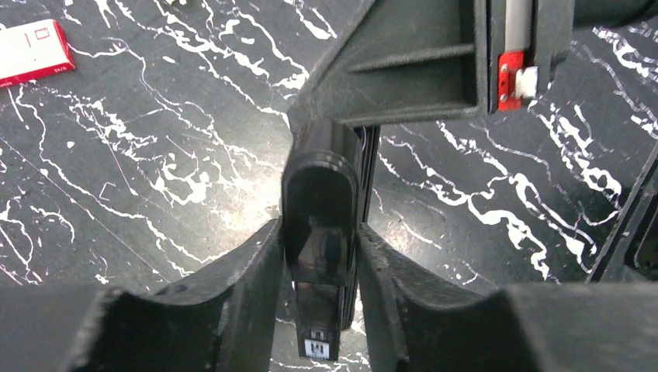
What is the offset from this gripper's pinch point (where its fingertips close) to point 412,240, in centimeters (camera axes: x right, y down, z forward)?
(7.8, 2.6, 13.6)

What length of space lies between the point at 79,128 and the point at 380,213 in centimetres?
25.0

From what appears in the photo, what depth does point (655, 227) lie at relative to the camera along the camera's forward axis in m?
0.323

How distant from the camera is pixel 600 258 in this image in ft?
1.022

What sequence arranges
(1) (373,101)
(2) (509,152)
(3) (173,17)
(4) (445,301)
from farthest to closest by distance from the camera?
(2) (509,152) > (3) (173,17) > (1) (373,101) > (4) (445,301)

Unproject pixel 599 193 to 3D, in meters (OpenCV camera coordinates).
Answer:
(0.273, 0.004, 0.326)

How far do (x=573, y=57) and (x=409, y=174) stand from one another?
23.9 centimetres

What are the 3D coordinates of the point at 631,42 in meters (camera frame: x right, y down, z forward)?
(0.348, -0.166, 0.375)

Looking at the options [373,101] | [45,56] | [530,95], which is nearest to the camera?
[530,95]

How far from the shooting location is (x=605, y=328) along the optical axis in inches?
1.23

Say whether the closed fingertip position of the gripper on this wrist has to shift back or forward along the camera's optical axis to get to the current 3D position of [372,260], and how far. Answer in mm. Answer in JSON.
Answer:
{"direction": "back", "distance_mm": 48}

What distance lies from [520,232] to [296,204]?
26.3cm

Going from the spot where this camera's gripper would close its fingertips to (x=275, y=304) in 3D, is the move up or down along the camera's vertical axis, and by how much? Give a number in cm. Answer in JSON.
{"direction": "down", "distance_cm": 2.8}

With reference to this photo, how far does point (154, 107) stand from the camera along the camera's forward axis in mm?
272

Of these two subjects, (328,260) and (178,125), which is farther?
(178,125)

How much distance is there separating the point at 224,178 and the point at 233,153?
0.022m

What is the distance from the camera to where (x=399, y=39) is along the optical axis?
0.420 ft

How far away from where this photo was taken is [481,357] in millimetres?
40

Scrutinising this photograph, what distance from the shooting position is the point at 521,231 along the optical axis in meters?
0.304

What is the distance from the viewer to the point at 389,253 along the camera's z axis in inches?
4.12

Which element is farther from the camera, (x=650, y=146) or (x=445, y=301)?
(x=650, y=146)

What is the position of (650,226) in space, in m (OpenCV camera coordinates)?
(0.320, 0.037, 0.324)

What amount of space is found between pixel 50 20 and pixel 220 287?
0.307 m

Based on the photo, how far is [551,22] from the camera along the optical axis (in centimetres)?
10.4

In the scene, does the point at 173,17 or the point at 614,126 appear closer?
the point at 173,17

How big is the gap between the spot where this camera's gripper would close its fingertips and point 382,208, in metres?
0.147

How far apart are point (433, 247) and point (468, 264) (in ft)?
0.114
